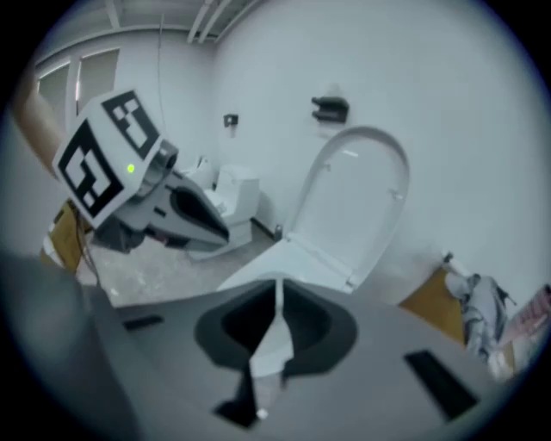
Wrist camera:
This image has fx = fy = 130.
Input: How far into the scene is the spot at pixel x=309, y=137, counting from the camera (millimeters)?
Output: ~673 millimeters
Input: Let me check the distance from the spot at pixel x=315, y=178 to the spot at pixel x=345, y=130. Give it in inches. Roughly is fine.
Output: ~8 inches
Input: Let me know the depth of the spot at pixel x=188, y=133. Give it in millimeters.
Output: ~1640 millimeters
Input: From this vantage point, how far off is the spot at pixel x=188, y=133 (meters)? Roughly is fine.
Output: ~1.64 meters
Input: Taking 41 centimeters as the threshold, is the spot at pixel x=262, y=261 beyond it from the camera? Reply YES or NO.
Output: YES
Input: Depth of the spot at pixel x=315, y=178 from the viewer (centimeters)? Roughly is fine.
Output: ~50 centimeters
